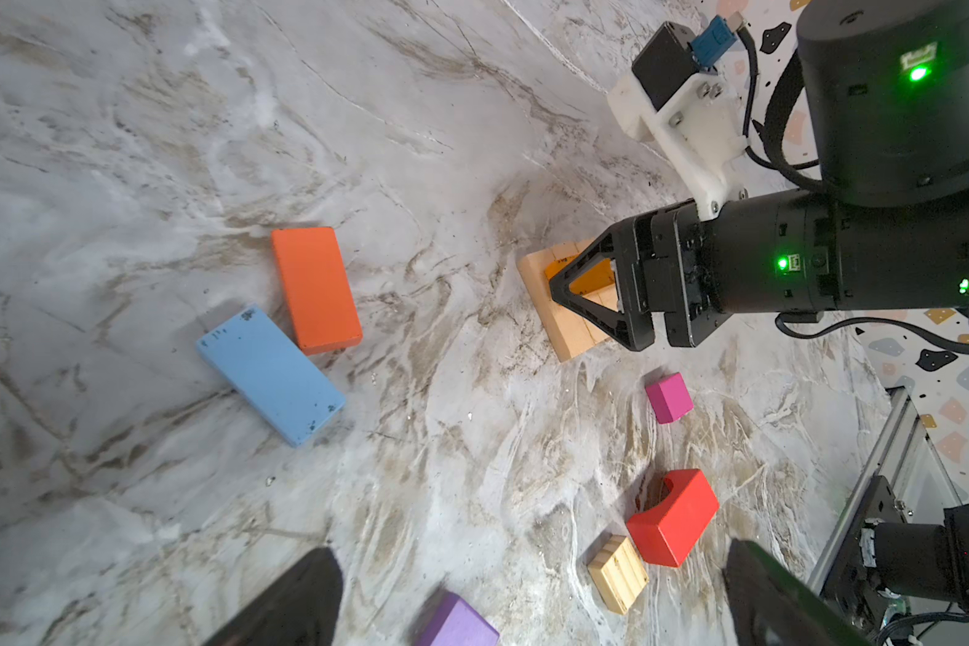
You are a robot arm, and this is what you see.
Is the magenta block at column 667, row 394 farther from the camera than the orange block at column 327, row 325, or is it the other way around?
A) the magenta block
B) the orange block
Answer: A
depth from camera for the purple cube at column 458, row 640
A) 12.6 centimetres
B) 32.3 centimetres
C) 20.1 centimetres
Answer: C
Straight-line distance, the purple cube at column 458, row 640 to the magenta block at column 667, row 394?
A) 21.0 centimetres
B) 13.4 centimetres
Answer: A
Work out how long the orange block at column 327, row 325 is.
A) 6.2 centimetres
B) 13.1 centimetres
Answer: A
